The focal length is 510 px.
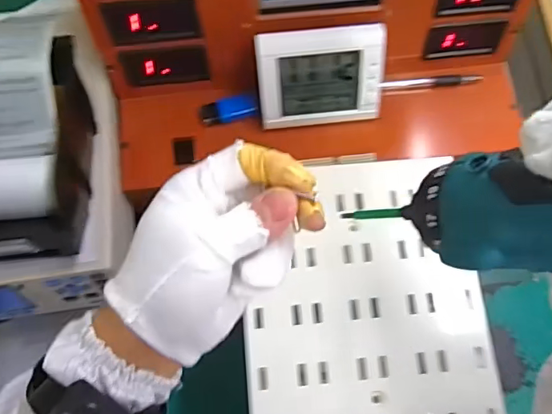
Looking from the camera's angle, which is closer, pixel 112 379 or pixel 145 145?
pixel 112 379

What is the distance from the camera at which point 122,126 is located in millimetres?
511

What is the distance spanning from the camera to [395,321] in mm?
361

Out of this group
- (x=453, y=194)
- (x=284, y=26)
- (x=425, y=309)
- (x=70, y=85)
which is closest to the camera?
(x=453, y=194)

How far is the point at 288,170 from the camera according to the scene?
255 millimetres

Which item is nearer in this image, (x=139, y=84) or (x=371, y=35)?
(x=371, y=35)

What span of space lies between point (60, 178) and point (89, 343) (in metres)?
0.197

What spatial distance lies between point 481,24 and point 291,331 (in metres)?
0.346

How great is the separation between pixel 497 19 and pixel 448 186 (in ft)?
1.253

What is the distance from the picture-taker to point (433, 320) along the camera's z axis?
0.360m

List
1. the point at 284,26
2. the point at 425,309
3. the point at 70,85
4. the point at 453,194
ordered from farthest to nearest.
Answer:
the point at 284,26
the point at 70,85
the point at 425,309
the point at 453,194

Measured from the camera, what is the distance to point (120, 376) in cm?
26.0

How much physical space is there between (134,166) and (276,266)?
0.284 m

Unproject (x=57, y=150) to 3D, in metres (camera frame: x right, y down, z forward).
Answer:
(-0.172, -0.043, 0.416)

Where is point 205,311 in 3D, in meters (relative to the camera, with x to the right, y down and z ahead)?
(-0.036, 0.053, 0.259)

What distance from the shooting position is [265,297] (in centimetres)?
36.8

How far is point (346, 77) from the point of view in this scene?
47.6 cm

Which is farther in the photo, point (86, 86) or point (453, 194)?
point (86, 86)

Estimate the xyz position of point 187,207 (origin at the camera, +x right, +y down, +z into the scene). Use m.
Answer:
(-0.046, 0.000, 0.270)

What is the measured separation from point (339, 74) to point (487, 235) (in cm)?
33.6

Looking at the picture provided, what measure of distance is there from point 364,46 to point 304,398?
30.0 centimetres

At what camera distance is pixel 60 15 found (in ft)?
1.628

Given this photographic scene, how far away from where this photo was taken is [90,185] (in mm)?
452
